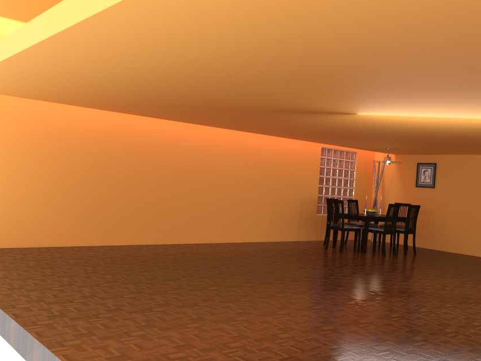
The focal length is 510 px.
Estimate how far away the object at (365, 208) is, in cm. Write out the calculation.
Edge pixels: (366, 196), (365, 215)
True size ≈ 30.9 cm
Size in the image = sqrt((366 - 365)^2 + (215 - 196)^2) = 19 px
Depth = focal length * true size / size in the image = 510 * 30.9 / 19 = 829.4 cm
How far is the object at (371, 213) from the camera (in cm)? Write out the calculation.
Edge pixels: (364, 212), (378, 213)
True size ≈ 23.4 cm
Size in the image = sqrt((378 - 364)^2 + (213 - 212)^2) = 14 px
Depth = focal length * true size / size in the image = 510 * 23.4 / 14 = 852.4 cm
